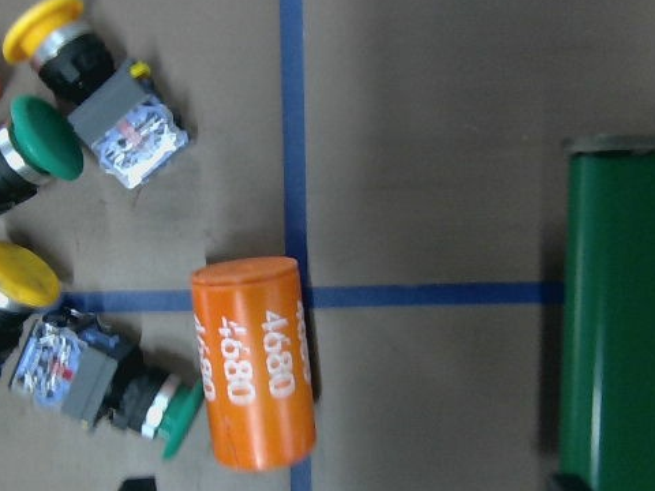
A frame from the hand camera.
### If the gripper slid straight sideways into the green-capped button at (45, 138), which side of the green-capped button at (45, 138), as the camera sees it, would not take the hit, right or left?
left

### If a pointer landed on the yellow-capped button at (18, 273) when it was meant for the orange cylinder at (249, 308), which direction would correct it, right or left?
right

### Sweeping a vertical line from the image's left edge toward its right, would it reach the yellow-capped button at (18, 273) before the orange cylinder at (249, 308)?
yes

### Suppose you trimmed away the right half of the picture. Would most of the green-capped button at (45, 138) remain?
yes

